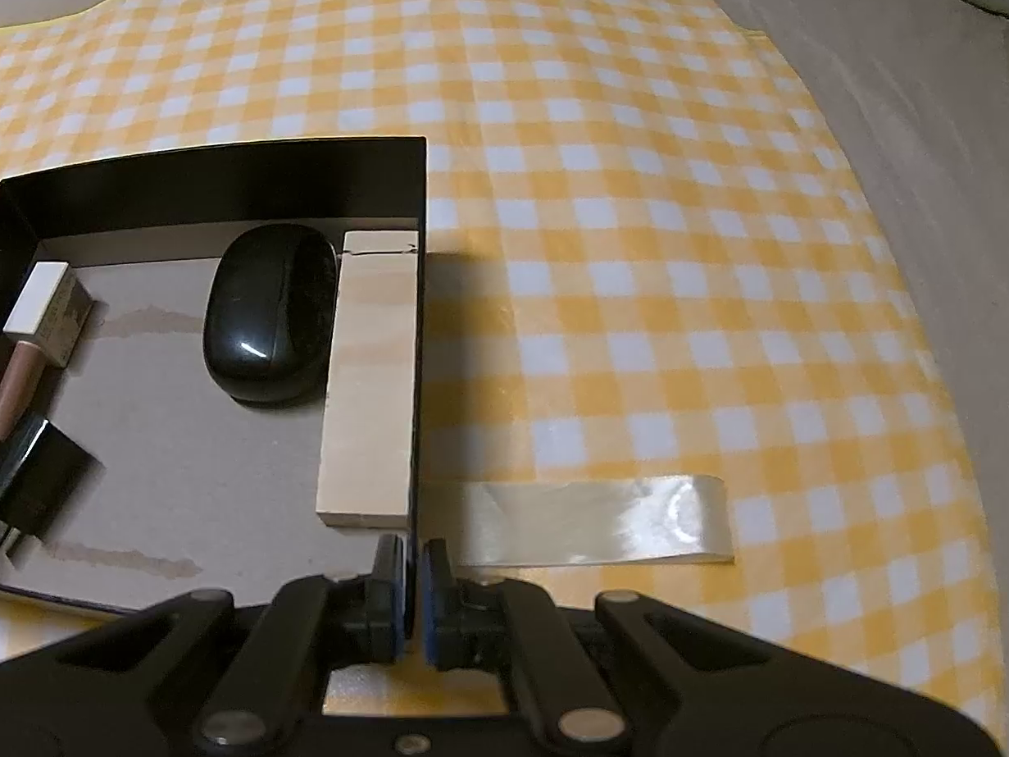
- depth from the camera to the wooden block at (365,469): 8.3 inches.
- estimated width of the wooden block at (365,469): 1.3 inches.
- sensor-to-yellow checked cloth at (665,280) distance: 10.6 inches.
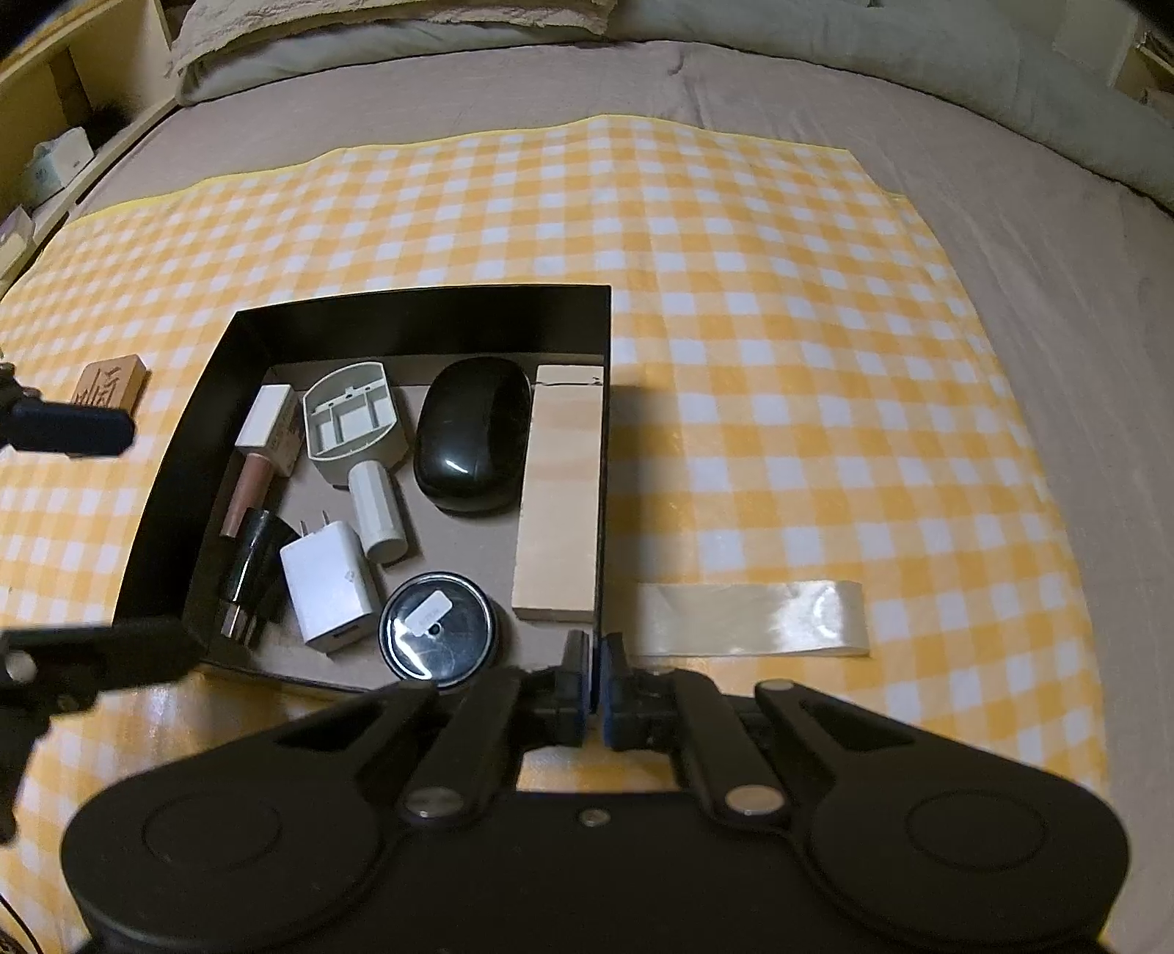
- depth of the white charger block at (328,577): 8.3 inches.
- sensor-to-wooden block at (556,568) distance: 8.6 inches.
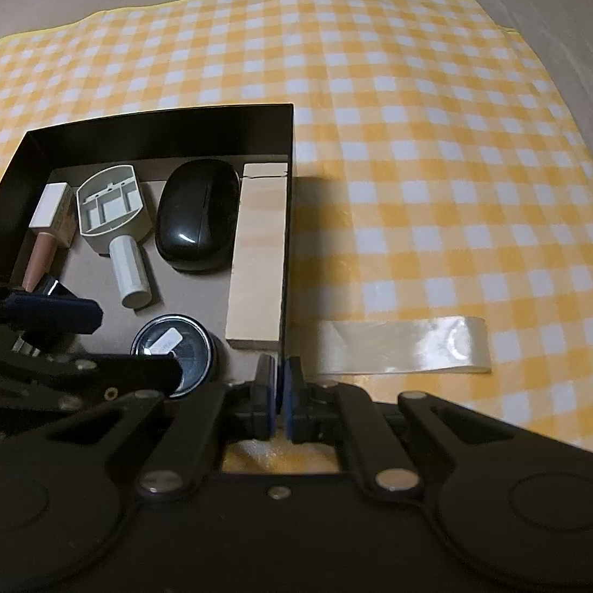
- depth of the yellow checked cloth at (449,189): 10.9 inches.
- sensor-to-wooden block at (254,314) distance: 8.7 inches.
